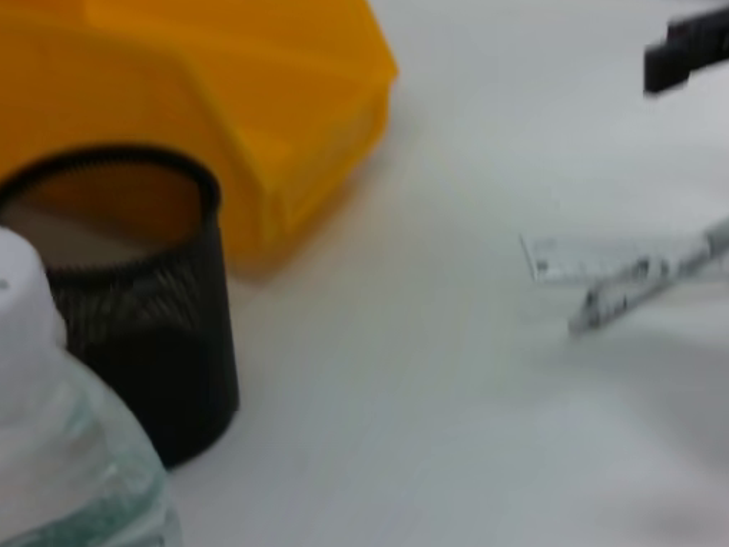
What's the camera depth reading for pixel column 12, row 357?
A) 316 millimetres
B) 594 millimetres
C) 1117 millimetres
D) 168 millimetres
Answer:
D
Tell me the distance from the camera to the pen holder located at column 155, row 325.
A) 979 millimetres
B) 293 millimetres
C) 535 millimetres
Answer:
B
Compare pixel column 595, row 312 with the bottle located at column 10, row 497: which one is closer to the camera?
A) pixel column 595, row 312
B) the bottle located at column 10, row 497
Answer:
B
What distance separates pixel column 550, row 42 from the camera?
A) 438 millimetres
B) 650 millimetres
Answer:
B
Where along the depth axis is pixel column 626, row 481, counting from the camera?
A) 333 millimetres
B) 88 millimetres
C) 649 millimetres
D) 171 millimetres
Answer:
A
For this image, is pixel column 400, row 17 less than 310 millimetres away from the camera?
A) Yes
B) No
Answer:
B
